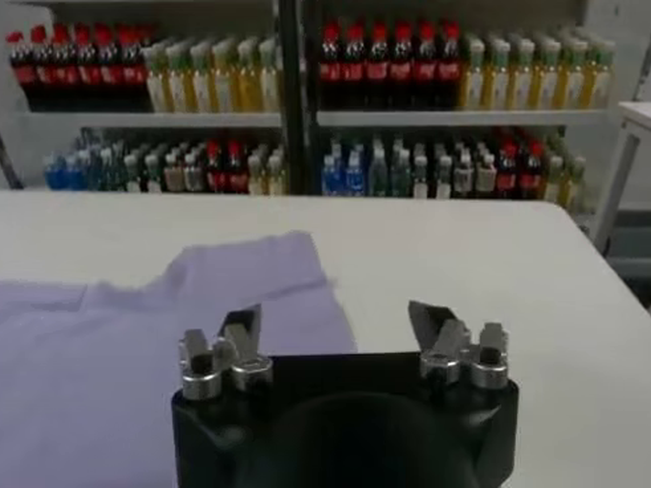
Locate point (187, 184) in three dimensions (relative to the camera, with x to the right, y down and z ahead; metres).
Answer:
(-0.467, -0.200, 1.511)

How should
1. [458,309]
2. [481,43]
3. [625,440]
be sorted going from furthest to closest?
1. [481,43]
2. [458,309]
3. [625,440]

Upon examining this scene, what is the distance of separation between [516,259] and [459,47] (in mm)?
1063

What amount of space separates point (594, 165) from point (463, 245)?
124.5 centimetres

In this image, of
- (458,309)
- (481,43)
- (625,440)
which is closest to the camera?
(625,440)

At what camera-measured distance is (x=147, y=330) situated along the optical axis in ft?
1.313

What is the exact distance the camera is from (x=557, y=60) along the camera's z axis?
4.126 ft

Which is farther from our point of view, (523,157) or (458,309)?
(523,157)

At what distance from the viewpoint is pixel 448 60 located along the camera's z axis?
1.282m

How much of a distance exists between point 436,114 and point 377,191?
0.313 metres

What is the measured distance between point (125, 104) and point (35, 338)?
3.983ft

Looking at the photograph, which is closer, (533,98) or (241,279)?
(241,279)

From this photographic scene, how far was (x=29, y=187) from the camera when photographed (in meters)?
1.521

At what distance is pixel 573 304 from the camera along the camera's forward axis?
0.411 meters

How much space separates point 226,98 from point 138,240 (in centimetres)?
95.3

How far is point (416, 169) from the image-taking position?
4.642 feet

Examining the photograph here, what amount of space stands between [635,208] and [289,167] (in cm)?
174.1

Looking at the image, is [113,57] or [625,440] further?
[113,57]

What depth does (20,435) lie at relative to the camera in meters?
0.310

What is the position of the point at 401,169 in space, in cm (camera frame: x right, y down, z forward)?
(24.6, -24.2, 141.6)

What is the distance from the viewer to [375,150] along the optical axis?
4.740 ft

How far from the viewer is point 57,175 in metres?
1.521

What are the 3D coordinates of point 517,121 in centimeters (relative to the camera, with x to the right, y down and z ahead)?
(58.9, -37.5, 131.4)
